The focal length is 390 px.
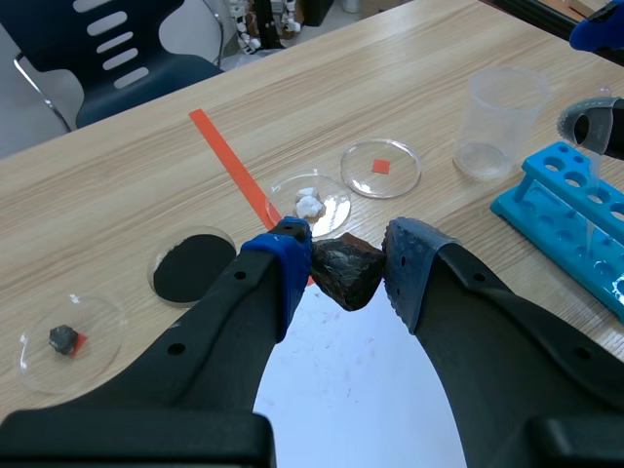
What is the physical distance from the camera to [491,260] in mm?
365

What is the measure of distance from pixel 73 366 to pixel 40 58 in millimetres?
941

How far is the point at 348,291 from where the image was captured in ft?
0.430

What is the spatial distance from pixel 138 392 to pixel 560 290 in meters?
0.375

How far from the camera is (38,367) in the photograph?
32.9 centimetres

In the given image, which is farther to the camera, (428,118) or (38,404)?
(428,118)

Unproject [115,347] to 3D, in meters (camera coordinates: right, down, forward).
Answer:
(-0.176, 0.094, 0.336)

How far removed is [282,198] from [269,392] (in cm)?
20.7

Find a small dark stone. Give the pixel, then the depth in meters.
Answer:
(62, 339), 0.323 meters

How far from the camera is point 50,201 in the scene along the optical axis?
444 mm

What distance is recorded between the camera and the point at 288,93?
1.767 ft

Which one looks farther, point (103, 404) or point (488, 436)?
point (488, 436)

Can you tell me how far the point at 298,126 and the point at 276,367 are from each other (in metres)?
0.310

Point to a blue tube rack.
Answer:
[574, 210]

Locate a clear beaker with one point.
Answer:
(502, 116)

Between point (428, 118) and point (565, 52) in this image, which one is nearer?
point (428, 118)

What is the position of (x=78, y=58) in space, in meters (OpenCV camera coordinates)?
(-0.615, -0.473, 0.984)

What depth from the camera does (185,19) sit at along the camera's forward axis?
62.58 inches

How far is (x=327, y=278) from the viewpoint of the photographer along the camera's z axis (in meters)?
0.139

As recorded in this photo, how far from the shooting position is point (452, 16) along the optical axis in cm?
63.9

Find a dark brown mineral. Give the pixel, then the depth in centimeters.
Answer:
[346, 272], 13.4 centimeters
